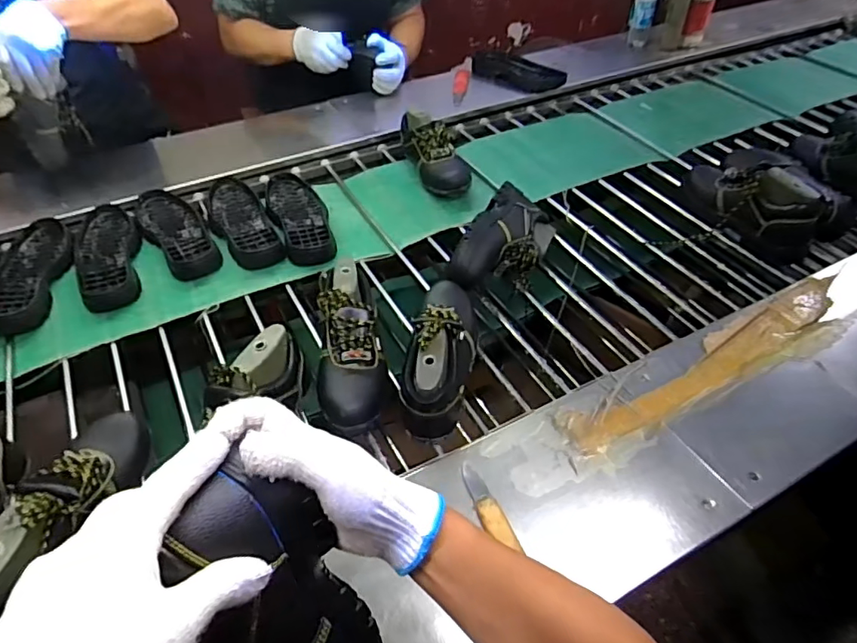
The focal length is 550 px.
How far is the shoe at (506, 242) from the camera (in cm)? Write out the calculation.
Edge pixels: (531, 202), (465, 290)
Physical size parallel to the image plane ≈ 19.0 cm
Size in the image = sqrt((531 - 465)^2 + (290 - 202)^2) = 110 px
Depth = focal length * physical size / size in the image = 550 * 19.0 / 110 = 95.0 cm
